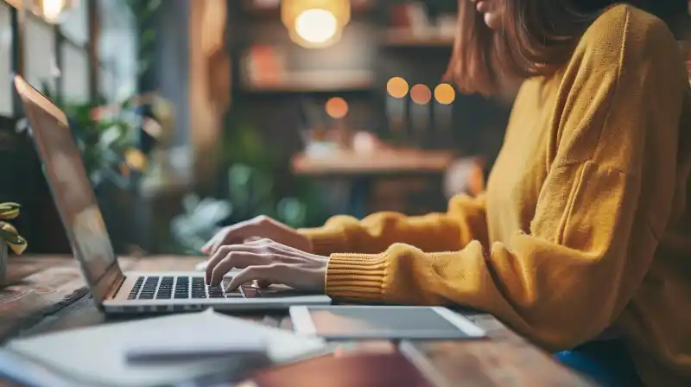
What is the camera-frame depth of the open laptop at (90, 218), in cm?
77.0
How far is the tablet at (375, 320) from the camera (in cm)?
64.5
